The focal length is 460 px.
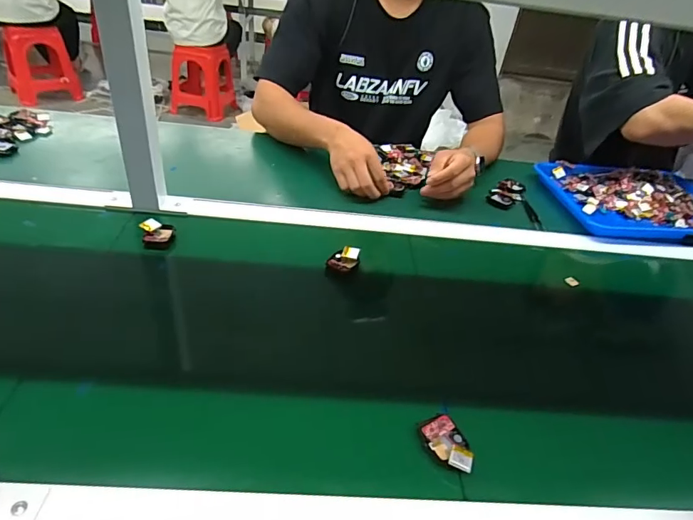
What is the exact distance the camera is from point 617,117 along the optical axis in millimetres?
842

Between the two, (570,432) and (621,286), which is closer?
(570,432)

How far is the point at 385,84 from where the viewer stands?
98.7 cm

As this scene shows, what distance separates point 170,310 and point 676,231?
88.0 centimetres

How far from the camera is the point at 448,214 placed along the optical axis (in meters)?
0.810

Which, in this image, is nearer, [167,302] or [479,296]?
[167,302]

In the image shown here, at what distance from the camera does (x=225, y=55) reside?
8.597 ft

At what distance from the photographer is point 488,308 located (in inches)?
53.48

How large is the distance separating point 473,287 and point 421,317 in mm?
193

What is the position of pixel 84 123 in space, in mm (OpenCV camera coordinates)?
(-503, -262, 874)

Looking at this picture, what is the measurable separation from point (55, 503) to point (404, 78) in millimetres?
922

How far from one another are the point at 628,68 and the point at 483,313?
74.2 cm

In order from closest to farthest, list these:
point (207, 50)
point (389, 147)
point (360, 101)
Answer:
point (389, 147) < point (360, 101) < point (207, 50)

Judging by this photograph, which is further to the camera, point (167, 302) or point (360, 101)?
point (360, 101)

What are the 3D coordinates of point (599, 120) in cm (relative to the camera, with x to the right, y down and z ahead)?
(50.4, -27.7, 90.8)

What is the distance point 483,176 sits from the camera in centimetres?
88.7

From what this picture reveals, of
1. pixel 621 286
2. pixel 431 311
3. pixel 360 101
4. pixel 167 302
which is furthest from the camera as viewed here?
pixel 431 311

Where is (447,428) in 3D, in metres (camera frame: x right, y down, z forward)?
(0.095, 0.159, 0.429)

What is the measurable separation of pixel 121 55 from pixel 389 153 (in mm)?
503

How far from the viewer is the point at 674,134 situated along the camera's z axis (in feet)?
2.709

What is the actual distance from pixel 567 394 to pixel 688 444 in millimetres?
913

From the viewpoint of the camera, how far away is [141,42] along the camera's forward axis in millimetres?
547

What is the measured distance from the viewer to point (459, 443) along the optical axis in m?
0.419
